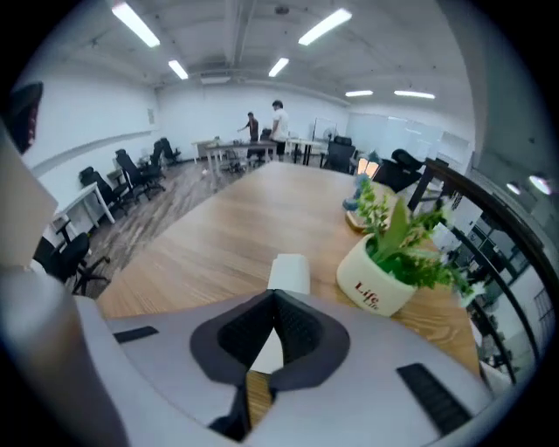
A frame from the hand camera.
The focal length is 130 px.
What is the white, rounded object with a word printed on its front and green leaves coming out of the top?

A plant pot

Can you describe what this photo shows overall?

A gripper reaches over a wooden tabletop in a large, bright office with white walls and strip lights on the ceiling. Two people stand by desks in the background, and black office chairs are placed around the room. The view is a wide, curved one with dark corners.

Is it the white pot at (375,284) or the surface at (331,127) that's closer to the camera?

the white pot at (375,284)

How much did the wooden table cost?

The photo doesn't show what the table cost, so I can't tell.

